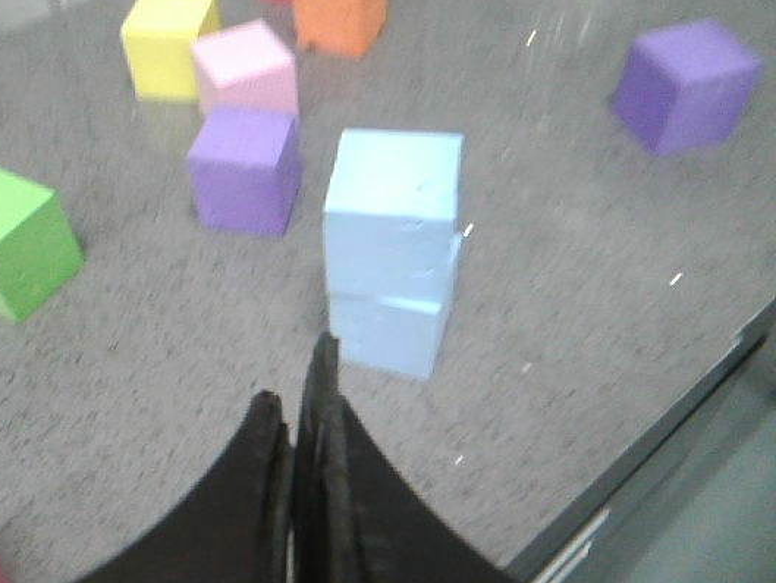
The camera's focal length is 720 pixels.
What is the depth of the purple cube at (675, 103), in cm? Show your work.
Real size ≈ 10.1 cm
Opposite edges: (652, 151), (715, 21)
Apparent size = sqrt((715 - 652)^2 + (151 - 21)^2) = 144 px
Depth = focal length * real size / apparent size = 720 * 10.1 / 144 = 50.5 cm
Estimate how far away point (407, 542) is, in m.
0.073
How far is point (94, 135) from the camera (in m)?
0.578
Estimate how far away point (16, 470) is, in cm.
38.6
